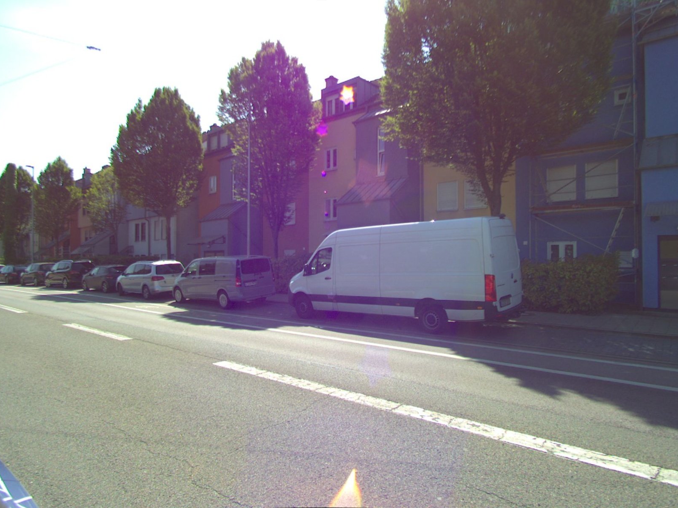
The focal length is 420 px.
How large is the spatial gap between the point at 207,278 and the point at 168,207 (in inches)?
478

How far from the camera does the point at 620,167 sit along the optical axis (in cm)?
1472

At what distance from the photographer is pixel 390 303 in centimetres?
1071

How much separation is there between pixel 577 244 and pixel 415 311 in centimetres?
895

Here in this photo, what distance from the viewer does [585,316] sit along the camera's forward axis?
11.3m

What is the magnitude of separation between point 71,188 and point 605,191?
140ft

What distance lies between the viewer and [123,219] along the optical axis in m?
32.3

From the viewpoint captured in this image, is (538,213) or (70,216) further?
(70,216)

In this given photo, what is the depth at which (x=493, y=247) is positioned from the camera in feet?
29.8

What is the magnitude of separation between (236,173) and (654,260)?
70.8 ft

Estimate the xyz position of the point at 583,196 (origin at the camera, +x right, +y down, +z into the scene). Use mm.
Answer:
(8676, -2000, 15371)

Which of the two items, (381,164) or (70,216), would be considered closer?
(381,164)

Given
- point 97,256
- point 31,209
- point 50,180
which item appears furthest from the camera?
point 31,209

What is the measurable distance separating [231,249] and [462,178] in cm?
1352

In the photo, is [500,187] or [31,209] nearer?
[500,187]

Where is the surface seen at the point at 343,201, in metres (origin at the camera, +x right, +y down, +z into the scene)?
(0.23, -2.71, 22.40)

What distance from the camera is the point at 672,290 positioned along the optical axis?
38.7 feet

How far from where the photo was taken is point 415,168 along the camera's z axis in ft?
61.9

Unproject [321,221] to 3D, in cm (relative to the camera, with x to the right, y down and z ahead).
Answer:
(-97, -177, 2331)

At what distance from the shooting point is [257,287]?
15.3 meters

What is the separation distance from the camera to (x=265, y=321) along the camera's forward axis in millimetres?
12158

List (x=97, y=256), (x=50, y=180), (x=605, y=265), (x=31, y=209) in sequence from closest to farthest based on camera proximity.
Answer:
(x=605, y=265), (x=97, y=256), (x=50, y=180), (x=31, y=209)

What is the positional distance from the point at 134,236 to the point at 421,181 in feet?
90.0
